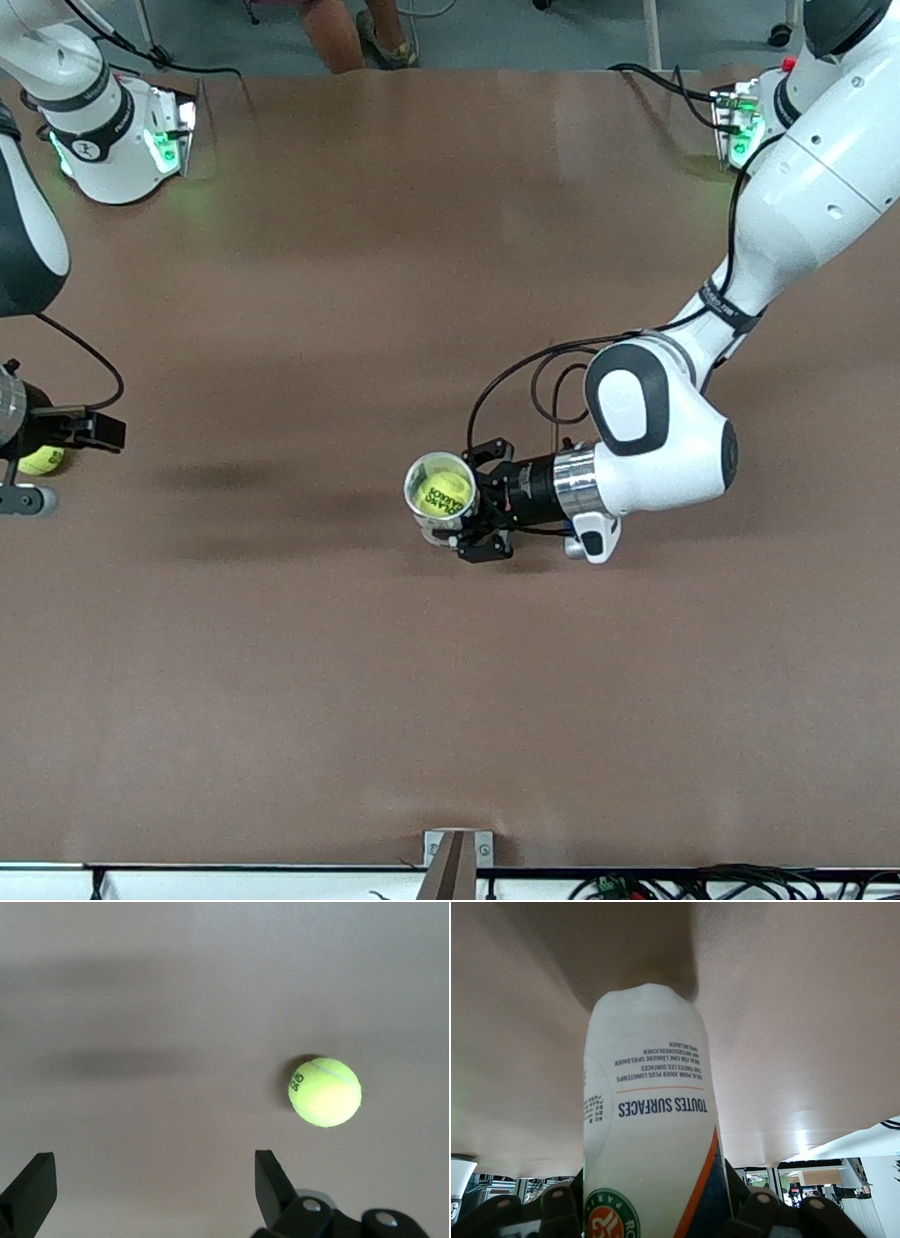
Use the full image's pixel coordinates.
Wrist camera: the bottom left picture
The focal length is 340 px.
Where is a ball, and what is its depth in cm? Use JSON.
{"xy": [326, 1091], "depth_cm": 32.3}
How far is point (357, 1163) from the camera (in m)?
0.408
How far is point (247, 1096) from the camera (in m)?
0.382
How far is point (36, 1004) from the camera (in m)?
0.352
